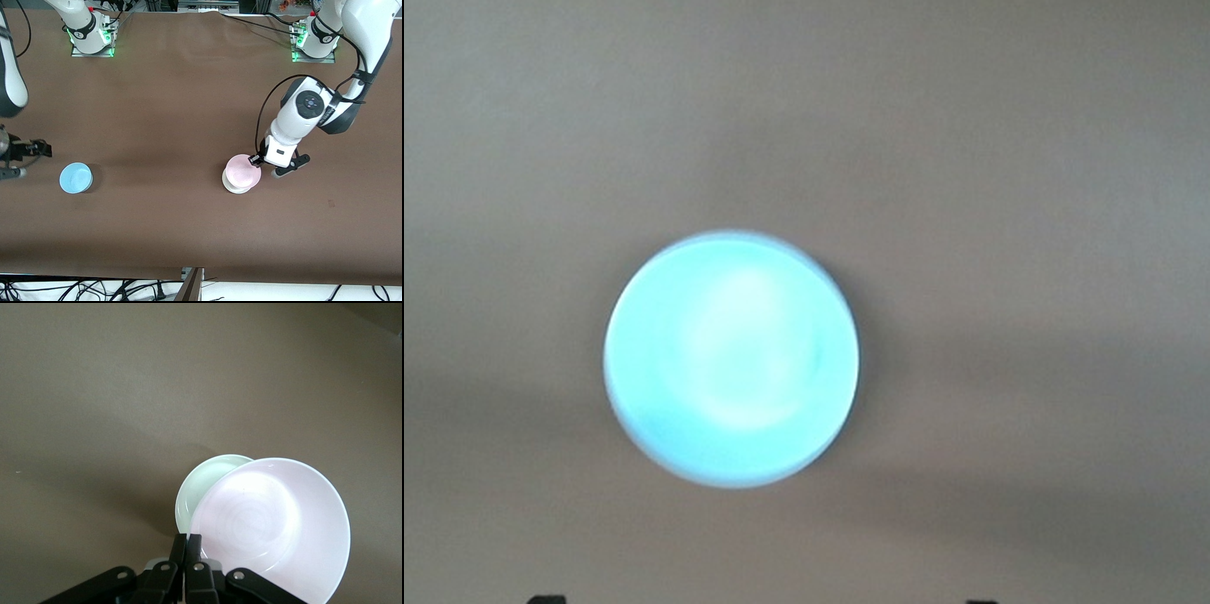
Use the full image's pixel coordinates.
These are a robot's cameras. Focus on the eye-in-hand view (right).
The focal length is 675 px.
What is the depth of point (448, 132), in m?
0.335
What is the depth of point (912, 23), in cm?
31.9
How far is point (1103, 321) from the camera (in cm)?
34.8
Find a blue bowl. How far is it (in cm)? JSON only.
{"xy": [731, 359], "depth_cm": 34.4}
